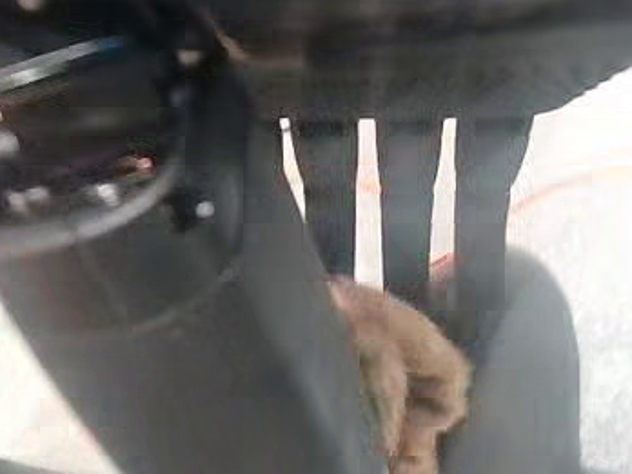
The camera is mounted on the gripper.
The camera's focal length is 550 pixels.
The distance between the lens and point <291, 438> is eight centimetres.
In camera coordinates, point <244, 454> has a depth of eight centimetres.
In the real scene, point <291, 438> and point <529, 471> are separated by ten centimetres, point to point.
The camera sees point <349, 91> at a depth of seven centimetres.
From where the picture was taken, point <275, 22> is about six centimetres away.
Weighing point <529, 471> against point <258, 91> for camera distance, the nearer is point <258, 91>.
Point <569, 442> lies at a distance from point <244, 454> of about twelve centimetres.
